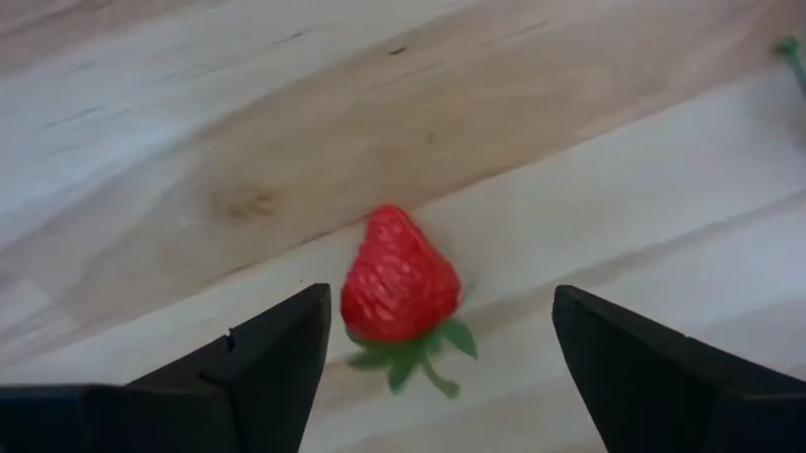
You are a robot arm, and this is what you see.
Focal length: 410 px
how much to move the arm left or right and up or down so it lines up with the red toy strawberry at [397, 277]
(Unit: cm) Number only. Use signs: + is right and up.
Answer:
-1.3, 0.6
